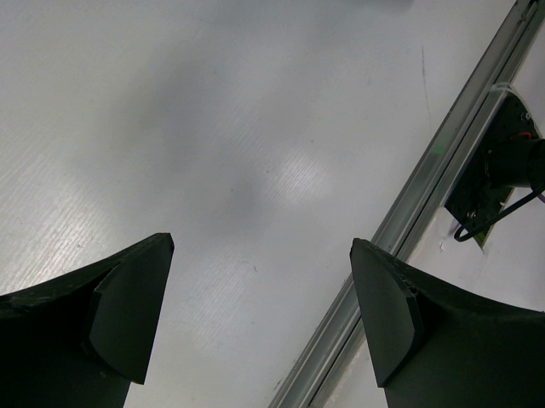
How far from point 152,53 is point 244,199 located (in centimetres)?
15.2

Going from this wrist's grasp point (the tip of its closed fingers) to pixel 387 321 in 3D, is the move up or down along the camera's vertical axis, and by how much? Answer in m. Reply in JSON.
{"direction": "down", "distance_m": 0.018}

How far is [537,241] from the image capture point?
0.55 m

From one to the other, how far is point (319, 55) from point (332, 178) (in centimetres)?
13.0

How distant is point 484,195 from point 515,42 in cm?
23.0

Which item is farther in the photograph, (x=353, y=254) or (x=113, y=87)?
(x=113, y=87)

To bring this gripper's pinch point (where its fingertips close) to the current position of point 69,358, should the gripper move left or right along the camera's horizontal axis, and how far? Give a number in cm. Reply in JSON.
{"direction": "left", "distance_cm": 4.1}

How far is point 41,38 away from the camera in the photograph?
24.9 centimetres

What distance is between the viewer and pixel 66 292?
7.9 centimetres

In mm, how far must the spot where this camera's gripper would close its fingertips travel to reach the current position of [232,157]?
186

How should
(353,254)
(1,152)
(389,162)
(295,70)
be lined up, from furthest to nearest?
(389,162) → (295,70) → (1,152) → (353,254)

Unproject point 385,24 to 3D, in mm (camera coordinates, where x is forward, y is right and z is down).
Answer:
(376, 128, -208)

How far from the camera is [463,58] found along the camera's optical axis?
435 mm

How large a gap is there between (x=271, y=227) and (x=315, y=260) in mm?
68

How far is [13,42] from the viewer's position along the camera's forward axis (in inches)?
9.56

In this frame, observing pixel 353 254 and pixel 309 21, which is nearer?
pixel 353 254

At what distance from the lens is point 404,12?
0.39 meters

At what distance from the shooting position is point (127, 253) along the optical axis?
11.5 cm

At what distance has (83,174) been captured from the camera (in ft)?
0.89

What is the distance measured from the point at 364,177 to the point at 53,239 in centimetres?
31.4

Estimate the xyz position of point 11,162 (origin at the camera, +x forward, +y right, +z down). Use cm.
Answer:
(25.0, -19.8, -3.4)

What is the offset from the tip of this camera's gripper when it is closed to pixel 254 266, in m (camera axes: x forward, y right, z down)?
(0.194, -0.013, 0.044)

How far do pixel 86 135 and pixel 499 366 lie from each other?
29.7 centimetres

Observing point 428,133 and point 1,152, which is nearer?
point 1,152

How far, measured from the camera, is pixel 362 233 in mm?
397

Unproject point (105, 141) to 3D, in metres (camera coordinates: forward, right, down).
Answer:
(0.274, -0.138, -0.054)

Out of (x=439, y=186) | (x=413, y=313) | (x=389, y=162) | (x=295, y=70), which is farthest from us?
(x=439, y=186)
